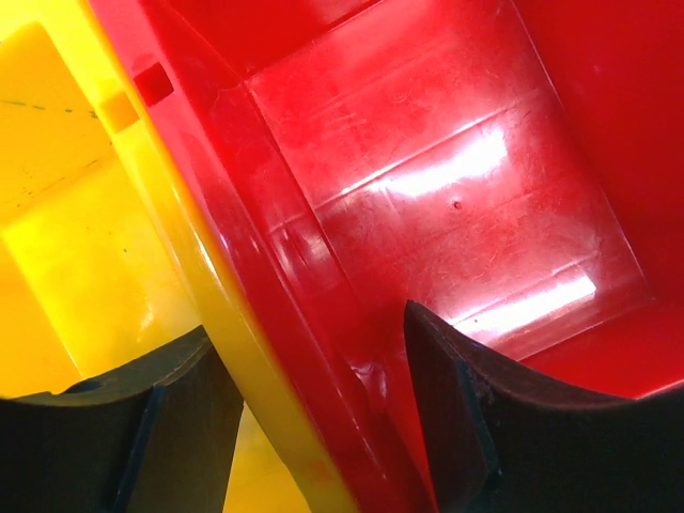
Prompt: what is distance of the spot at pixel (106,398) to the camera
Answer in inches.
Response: 2.4 inches.

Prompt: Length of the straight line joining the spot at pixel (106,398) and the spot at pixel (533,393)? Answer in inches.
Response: 2.6 inches.

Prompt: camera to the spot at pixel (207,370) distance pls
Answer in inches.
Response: 3.7 inches.

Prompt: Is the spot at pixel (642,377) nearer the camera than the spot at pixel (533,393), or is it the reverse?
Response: The spot at pixel (533,393).

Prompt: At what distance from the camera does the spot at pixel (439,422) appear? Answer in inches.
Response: 3.9 inches.

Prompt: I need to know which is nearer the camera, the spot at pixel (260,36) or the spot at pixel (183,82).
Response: The spot at pixel (183,82).

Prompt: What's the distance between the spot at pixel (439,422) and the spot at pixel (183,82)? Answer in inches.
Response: 3.8 inches.

